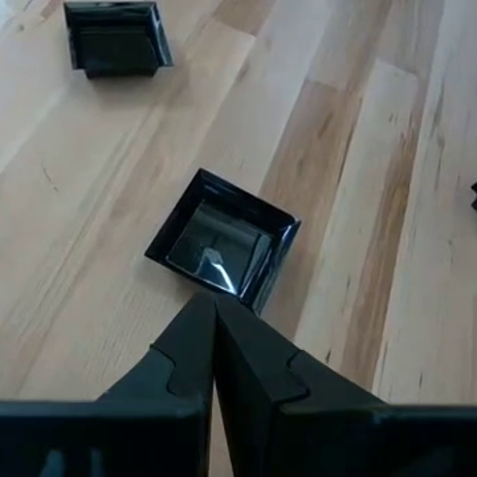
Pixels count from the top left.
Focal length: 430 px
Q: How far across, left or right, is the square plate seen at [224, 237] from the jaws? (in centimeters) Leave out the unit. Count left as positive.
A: -1.4
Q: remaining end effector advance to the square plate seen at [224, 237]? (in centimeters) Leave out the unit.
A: 12.0
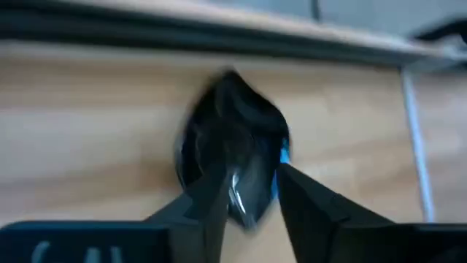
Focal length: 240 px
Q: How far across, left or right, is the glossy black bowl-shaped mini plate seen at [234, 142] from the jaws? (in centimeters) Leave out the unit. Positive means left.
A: +1.0
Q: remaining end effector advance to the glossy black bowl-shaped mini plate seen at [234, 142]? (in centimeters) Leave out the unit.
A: 3.7
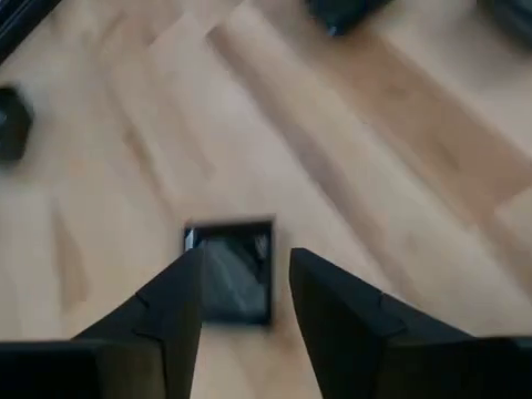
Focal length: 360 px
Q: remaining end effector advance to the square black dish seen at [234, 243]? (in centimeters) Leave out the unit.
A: 10.3
